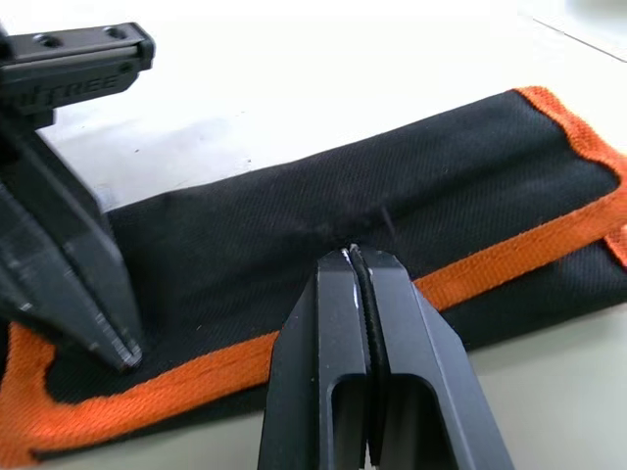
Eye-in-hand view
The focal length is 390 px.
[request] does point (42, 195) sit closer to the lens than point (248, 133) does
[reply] yes
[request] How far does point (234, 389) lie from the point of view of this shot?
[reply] 8.8 cm
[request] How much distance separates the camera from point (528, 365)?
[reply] 8.9 cm
